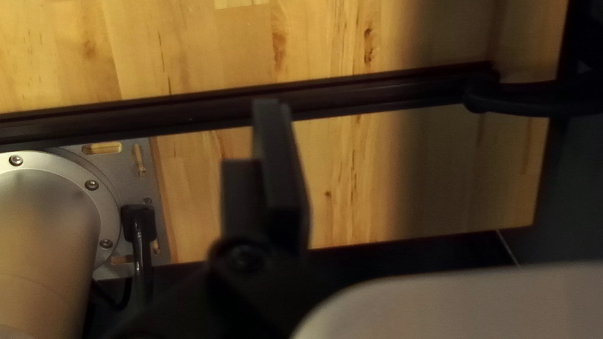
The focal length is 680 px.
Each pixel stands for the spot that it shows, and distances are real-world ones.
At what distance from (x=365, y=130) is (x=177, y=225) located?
0.159 m

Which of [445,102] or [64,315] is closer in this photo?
[64,315]

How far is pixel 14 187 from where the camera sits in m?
0.431

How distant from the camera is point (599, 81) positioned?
1.500 ft

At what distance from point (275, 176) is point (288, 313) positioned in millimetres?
30

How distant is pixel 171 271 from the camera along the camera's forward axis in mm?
548

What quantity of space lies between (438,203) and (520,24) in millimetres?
150

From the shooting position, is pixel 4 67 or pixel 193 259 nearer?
pixel 4 67

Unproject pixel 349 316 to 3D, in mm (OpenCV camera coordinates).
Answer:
(5, 16, 77)

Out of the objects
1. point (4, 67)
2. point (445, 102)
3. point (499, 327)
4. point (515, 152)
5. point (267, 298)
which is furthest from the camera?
point (515, 152)

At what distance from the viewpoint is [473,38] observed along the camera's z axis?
1.530 ft

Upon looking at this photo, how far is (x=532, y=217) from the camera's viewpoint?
56.5cm

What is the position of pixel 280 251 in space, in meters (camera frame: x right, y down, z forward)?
(-0.003, 0.013, 0.106)

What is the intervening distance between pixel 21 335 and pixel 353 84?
26.4 centimetres

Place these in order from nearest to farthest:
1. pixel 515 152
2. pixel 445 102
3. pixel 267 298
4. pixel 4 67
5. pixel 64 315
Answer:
pixel 267 298 → pixel 64 315 → pixel 4 67 → pixel 445 102 → pixel 515 152

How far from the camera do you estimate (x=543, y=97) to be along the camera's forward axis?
0.445m

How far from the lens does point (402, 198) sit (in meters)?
0.538

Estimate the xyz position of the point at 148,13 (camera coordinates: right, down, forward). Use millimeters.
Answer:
(-98, -100, 420)

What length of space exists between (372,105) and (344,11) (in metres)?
0.068

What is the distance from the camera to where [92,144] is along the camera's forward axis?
45.7 centimetres

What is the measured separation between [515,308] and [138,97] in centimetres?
40.4

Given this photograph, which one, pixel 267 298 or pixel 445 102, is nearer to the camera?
pixel 267 298

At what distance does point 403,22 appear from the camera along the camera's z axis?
451 mm
